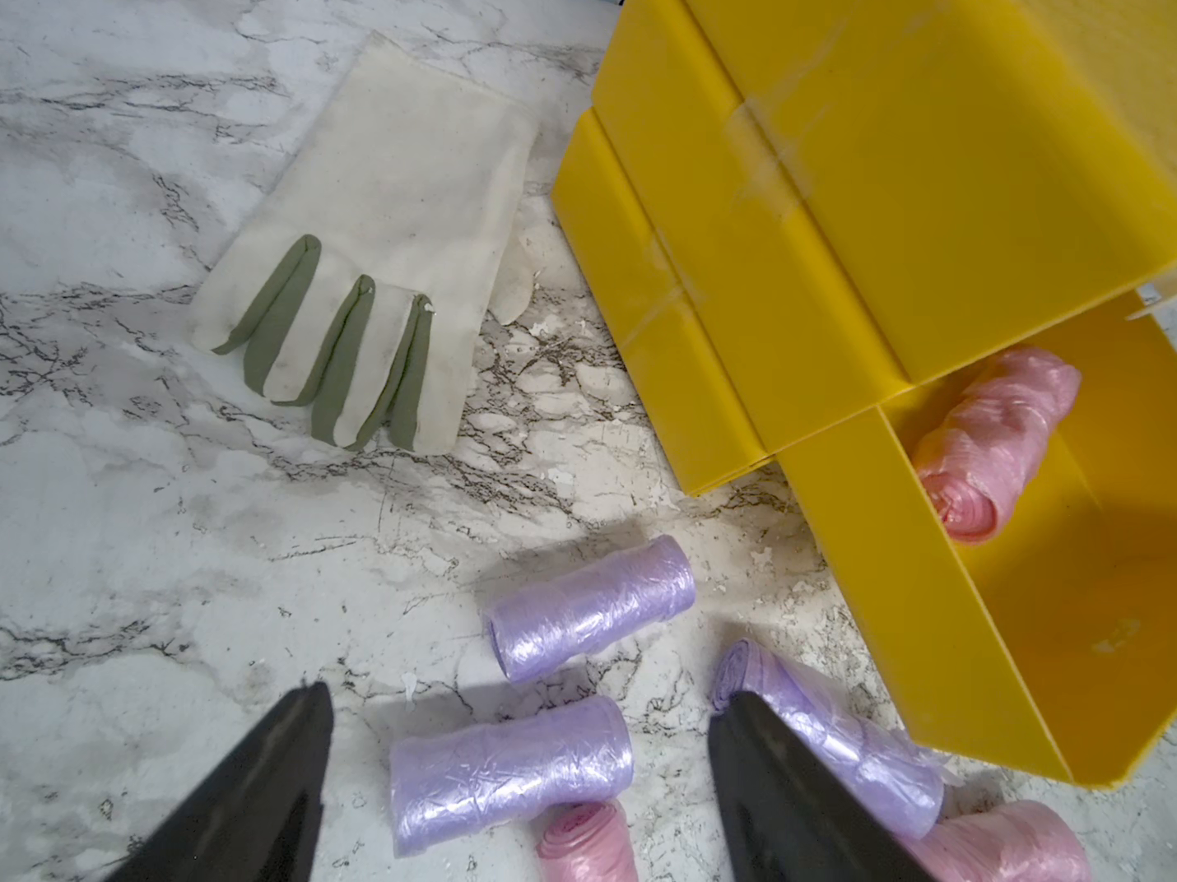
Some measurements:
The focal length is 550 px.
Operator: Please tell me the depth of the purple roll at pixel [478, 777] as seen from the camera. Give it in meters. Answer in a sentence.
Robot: The purple roll at pixel [478, 777] lies at roughly 0.221 m from the camera.
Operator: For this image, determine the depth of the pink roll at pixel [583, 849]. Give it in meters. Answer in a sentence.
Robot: The pink roll at pixel [583, 849] has a depth from the camera of 0.222 m.
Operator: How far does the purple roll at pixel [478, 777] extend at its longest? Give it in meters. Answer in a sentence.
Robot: Measured end to end, the purple roll at pixel [478, 777] is approximately 0.099 m.
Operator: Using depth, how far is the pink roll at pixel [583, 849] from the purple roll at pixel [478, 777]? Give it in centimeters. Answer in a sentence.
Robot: The direct distance between the pink roll at pixel [583, 849] and the purple roll at pixel [478, 777] works out to 5.0 cm.
